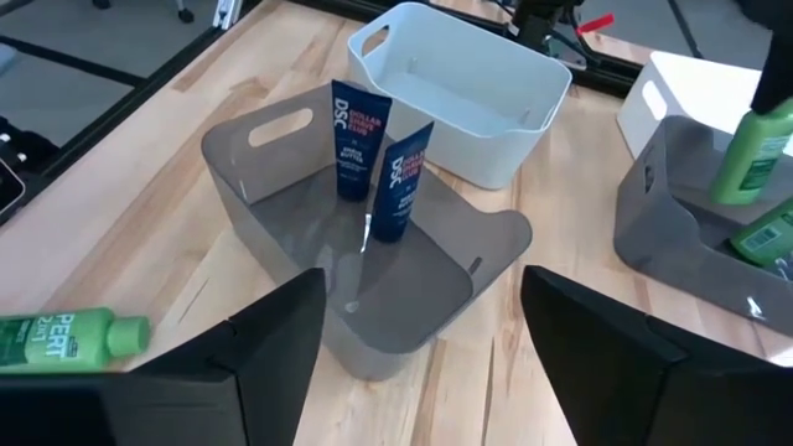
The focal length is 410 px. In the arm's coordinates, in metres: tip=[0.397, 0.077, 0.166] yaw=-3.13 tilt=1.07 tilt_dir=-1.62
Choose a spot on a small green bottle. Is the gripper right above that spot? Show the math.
Small green bottle: at (761, 242)
Spot straight below the gripper: (377, 438)
Gap right in the picture ≈ 0.346 m
Gap up in the picture ≈ 0.167 m
Picture right, in the arm's axes = (cos(yaw), sin(yaw)) = (cos(-3.13), sin(-3.13)) = (-1.000, -0.012)
Picture up, in the arm's axes = (-sin(yaw), cos(yaw)) = (0.012, -1.000)
Move = gap right · picture right + gap up · picture up = 0.346 · (-1.000, -0.012) + 0.167 · (0.012, -1.000) = (-0.344, -0.171) m
Goal = tip + move = (0.397, 0.077) + (-0.344, -0.171) = (0.053, -0.094) m
Length of the move = √((-0.344)² + (-0.171)²) = 0.384 m
Lined up (within 0.02 m)? 0.384 ≥ 0.02, so no
